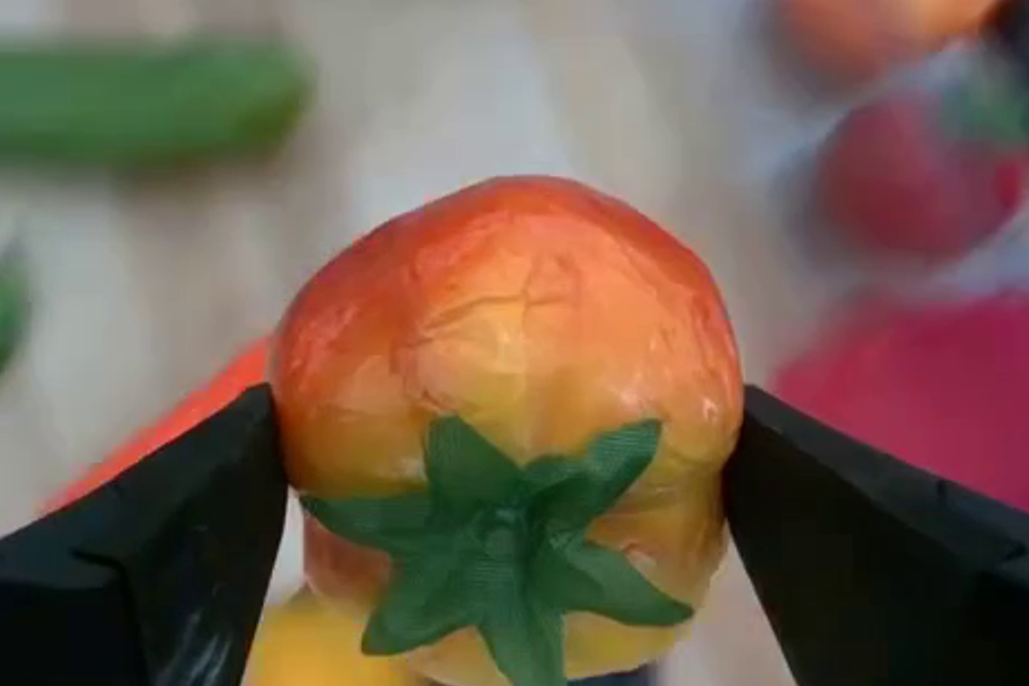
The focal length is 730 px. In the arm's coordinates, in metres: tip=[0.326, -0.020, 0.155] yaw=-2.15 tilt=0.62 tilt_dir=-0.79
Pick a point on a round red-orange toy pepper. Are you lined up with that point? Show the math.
Round red-orange toy pepper: at (505, 416)
Where the gripper would land, going straight down: (501, 418)
Gap right in the image ≈ -0.005 m
Gap up in the image ≈ -0.001 m
Image right, in the arm's axes = (cos(yaw), sin(yaw)) = (cos(-2.15), sin(-2.15)) = (-0.547, -0.837)
Image up, in the arm's axes = (-sin(yaw), cos(yaw)) = (0.837, -0.547)
Move = gap right × image right + gap up × image up = -0.005 × (-0.547, -0.837) + (-0.001) × (0.837, -0.547) = (0.002, 0.005) m
New position = tip + move = (0.326, -0.020) + (0.002, 0.005) = (0.328, -0.015) m
Distance to move = √(0.002² + 0.005²) = 0.005 m
Lined up (within 0.02 m)? 0.005 < 0.02, so yes
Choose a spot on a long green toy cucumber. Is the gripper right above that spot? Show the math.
Long green toy cucumber: at (45, 101)
Where the gripper would land, going straight down: (501, 418)
Gap right in the image ≈ -0.117 m
Gap up in the image ≈ 0.106 m
Image right, in the arm's axes = (cos(yaw), sin(yaw)) = (cos(-2.15), sin(-2.15)) = (-0.547, -0.837)
Image up, in the arm's axes = (-sin(yaw), cos(yaw)) = (0.837, -0.547)
Move = gap right × image right + gap up × image up = -0.117 × (-0.547, -0.837) + 0.106 × (0.837, -0.547) = (0.153, 0.040) m
New position = tip + move = (0.326, -0.020) + (0.153, 0.040) = (0.479, 0.020) m
Distance to move = √(0.153² + 0.040²) = 0.158 m
Lined up (within 0.02 m)? 0.158 ≥ 0.02, so no
